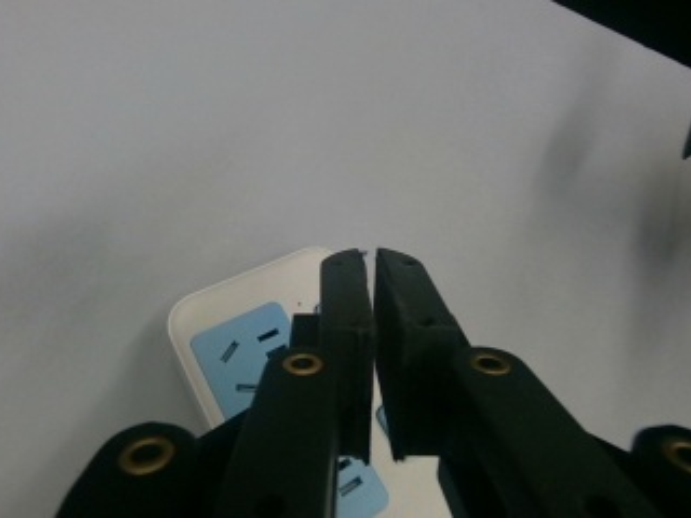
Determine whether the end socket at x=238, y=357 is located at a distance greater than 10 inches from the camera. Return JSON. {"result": false}
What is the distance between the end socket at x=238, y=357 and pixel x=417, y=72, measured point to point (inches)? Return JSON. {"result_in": 8.6}
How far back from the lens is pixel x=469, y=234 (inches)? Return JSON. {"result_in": 9.6}
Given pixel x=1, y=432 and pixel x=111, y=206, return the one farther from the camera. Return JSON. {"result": "pixel x=111, y=206"}
